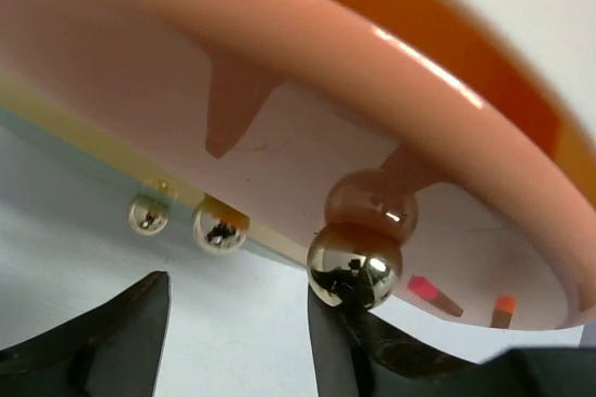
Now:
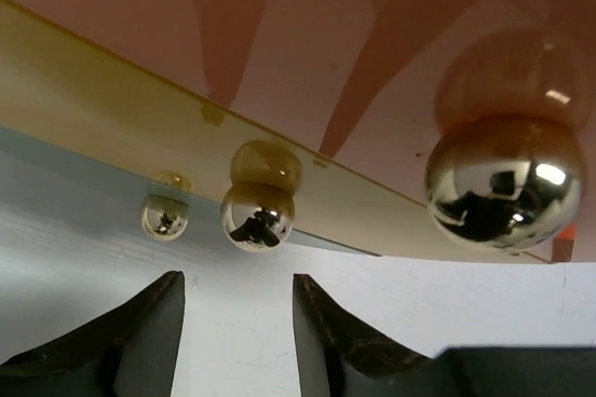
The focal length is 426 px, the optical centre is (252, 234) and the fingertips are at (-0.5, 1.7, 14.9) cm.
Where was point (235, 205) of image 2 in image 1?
[204, 214]
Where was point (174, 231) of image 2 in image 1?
[154, 227]
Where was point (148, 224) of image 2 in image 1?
[134, 219]
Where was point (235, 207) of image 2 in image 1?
[204, 215]
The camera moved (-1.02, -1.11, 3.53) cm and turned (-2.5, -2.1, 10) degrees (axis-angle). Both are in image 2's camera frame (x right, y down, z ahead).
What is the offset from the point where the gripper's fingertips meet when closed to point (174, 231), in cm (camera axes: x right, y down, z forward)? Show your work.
In image 1: (154, 227)
Lens distortion: small
With the camera's turn undone = (154, 227) rotated by (2.5, 2.1, -10) degrees = (169, 224)
Disparity in y = 224 − 231 = -7 px, too small to triangulate
Estimated depth ≈ 19.6 cm
Right of the camera = (x − centre x) × depth ÷ focal length = (174 − 252) × 19.6 ÷ 426 = -3.6 cm
Down from the camera = (y − centre y) × depth ÷ focal length = (231 − 234) × 19.6 ÷ 426 = -0.1 cm
Offset = (right, down, depth) − fingertips = (-3.6, -0.1, 19.6) − (-0.5, 1.7, 14.9) = (-3.1, -1.8, 4.7) cm
Between the fingers? no
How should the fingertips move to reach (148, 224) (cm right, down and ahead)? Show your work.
In image 1: (134, 219)
Lens distortion: small
With the camera's turn undone = (134, 219) rotated by (2.5, 2.1, -10) degrees = (148, 220)
Disparity in y = 220 − 224 = -4 px, too small to triangulate
Estimated depth ≈ 19.4 cm
Right of the camera = (x − centre x) × depth ÷ focal length = (148 − 252) × 19.4 ÷ 426 = -4.7 cm
Down from the camera = (y − centre y) × depth ÷ focal length = (224 − 234) × 19.4 ÷ 426 = -0.5 cm
Offset = (right, down, depth) − fingertips = (-4.7, -0.5, 19.4) − (-0.5, 1.7, 14.9) = (-4.2, -2.2, 4.5) cm
Between the fingers? no
